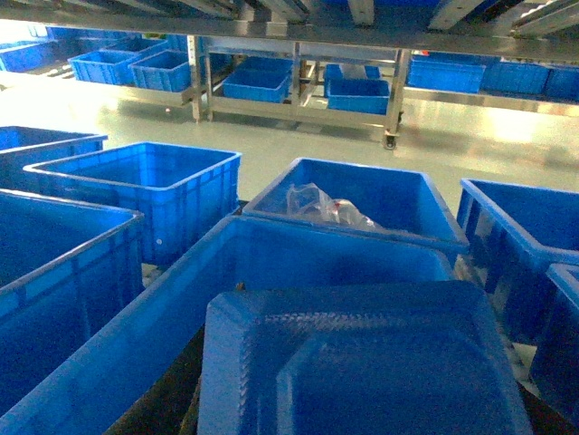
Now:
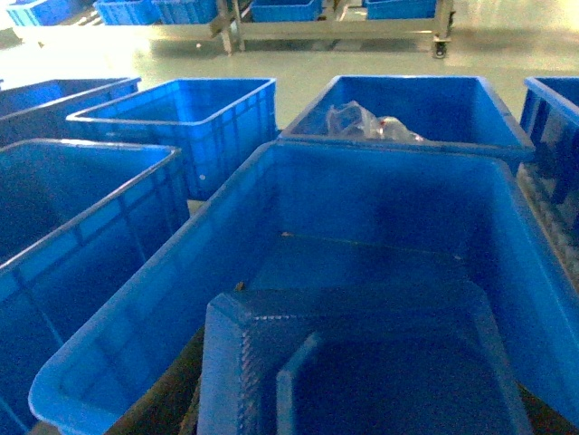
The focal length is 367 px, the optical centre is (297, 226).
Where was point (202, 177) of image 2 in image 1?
[158, 241]
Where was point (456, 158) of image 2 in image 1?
[402, 247]
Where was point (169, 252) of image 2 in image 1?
[123, 323]
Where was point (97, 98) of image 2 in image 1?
[58, 151]
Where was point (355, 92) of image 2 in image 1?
[314, 175]
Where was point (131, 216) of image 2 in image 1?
[82, 279]
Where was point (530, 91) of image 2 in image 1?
[465, 190]
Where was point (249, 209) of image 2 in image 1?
[206, 280]
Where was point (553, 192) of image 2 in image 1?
[485, 280]
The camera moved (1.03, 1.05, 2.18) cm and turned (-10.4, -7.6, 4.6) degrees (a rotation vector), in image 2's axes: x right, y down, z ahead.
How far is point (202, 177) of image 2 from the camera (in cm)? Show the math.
Match in image 1: (158, 241)
Lens distortion: small
With the camera's turn undone = (158, 241) rotated by (10.4, 7.6, -4.6) degrees = (210, 184)
Disparity in x = 210 - 202 = 8 px, too small to triangulate
Estimated depth: about 70.6 cm
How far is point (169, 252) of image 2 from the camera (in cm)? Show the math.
Match in image 1: (123, 323)
Lens distortion: small
With the camera's turn undone = (123, 323) rotated by (10.4, 7.6, -4.6) degrees = (189, 262)
Disparity in x = 189 - 169 = 20 px
Pixels from centre = 189 - 297 = -108 px
Depth = (focal length * move right - pixels from centre * move ahead) / disparity = (367 * 1.03 - (-108) * 2.18) / 20 = (378.01 - (-235.44)) / 20 = 613.45 / 20 = 30.7 cm
